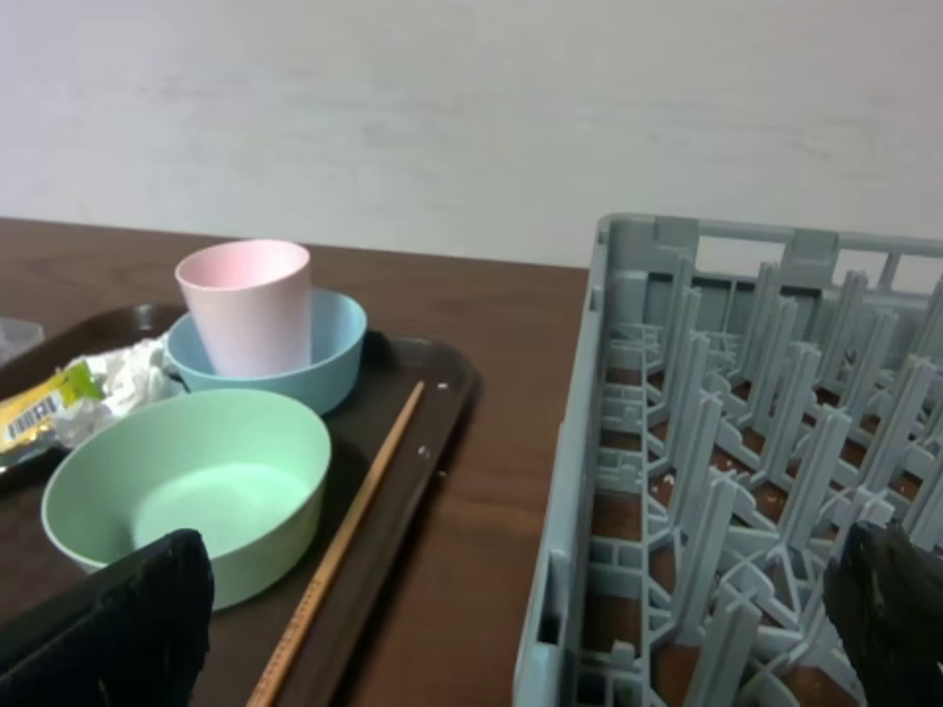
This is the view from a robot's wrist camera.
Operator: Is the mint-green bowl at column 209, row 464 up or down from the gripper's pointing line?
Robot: down
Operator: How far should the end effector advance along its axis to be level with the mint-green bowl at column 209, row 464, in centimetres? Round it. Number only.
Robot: 21
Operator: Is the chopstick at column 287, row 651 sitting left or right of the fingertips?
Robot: left
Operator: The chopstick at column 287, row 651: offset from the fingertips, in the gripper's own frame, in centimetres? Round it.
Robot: 9 left; 14 down; 11 forward
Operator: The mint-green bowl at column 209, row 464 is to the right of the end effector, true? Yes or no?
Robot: No
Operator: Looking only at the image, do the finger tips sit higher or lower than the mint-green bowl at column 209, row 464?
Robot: Lower
